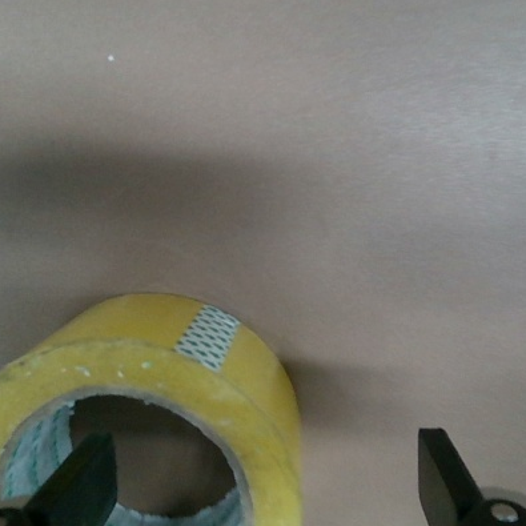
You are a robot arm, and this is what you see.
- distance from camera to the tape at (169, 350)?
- 5 inches
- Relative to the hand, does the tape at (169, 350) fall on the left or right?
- left
